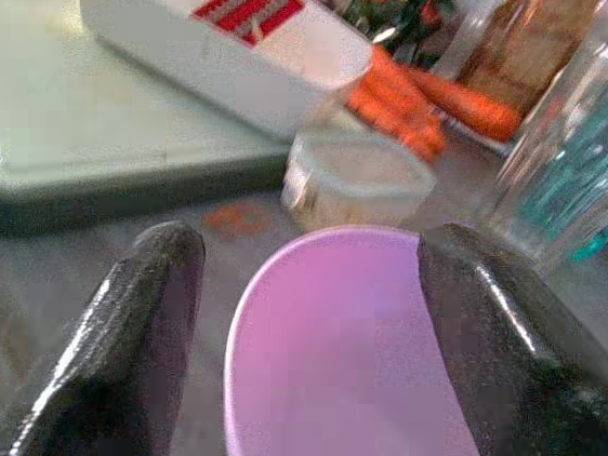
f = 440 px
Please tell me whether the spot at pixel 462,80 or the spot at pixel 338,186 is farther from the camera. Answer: spot at pixel 462,80
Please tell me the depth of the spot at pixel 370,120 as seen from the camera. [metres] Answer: 0.425
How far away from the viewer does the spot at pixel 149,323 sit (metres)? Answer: 0.063
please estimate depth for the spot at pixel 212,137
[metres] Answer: 0.282
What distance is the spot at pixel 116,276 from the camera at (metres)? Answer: 0.069
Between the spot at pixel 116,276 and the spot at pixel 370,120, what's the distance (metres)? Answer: 0.384
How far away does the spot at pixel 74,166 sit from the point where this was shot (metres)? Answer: 0.219
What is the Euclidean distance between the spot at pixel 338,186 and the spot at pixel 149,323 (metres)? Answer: 0.190
